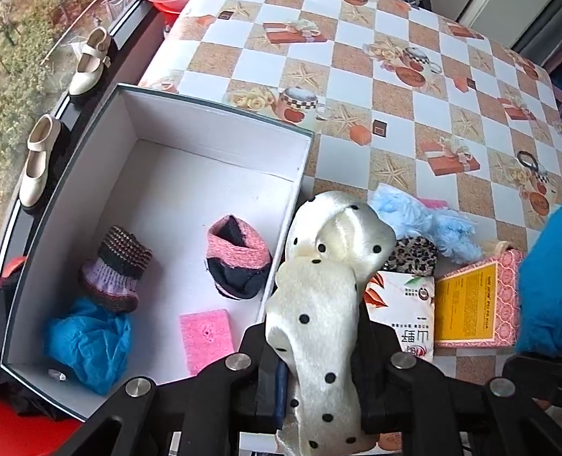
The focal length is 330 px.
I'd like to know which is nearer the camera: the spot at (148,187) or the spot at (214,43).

The spot at (148,187).

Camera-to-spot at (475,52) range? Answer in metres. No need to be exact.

0.50 metres.

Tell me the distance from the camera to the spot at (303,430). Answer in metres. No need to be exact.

0.07 metres.

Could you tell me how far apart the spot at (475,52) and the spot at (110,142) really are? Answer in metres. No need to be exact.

0.64 metres.

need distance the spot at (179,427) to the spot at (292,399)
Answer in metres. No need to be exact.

0.03 metres.

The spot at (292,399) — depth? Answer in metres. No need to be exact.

0.07 metres.

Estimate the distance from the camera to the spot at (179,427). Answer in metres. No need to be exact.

0.07 metres.

